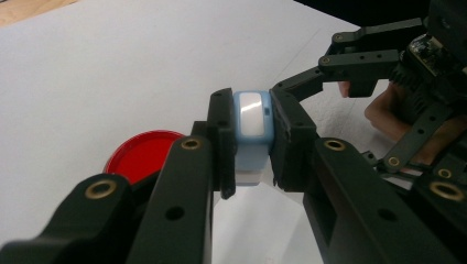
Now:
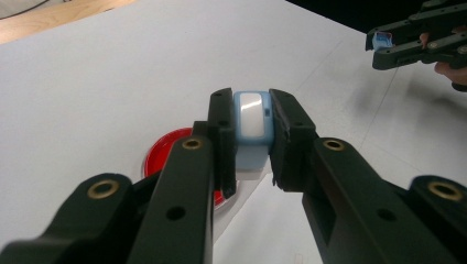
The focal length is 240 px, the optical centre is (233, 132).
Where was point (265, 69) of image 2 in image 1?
[239, 63]
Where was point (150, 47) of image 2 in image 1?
[116, 44]
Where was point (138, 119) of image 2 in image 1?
[101, 123]
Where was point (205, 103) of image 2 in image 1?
[174, 103]
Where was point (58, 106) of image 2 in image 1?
[13, 112]
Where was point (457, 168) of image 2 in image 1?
hidden
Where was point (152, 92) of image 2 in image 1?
[117, 93]
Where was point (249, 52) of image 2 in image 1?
[222, 45]
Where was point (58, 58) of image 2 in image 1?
[13, 60]
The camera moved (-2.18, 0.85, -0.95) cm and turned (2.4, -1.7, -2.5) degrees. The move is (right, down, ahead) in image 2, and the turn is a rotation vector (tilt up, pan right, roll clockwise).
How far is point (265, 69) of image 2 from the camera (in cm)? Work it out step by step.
Match in image 1: (239, 63)
Lens distortion: small
With the camera's turn undone = (239, 63) rotated by (-2.4, 1.7, 2.5) degrees = (249, 74)
Disparity in x = 249 − 265 = -16 px
Pixels from centre = 249 − 233 = 16 px
Depth = (focal length × move right − pixels from centre × move ahead) ÷ disparity = (240 × (-2.18) − 16 × (-0.95)) ÷ (-16) = (-523.2 − (-15.2)) ÷ (-16) = -508 ÷ (-16) = 31.8 cm
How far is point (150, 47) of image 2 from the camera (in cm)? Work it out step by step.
Match in image 1: (116, 44)
Lens distortion: small
With the camera's turn undone = (116, 44) rotated by (-2.4, 1.7, 2.5) degrees = (130, 52)
Disparity in x = 130 − 150 = -20 px
Pixels from centre = 130 − 233 = -103 px
Depth = (focal length × move right − pixels from centre × move ahead) ÷ disparity = (240 × (-2.18) − (-103) × (-0.95)) ÷ (-20) = (-523.2 − 97.85) ÷ (-20) = -621.05 ÷ (-20) = 31.1 cm
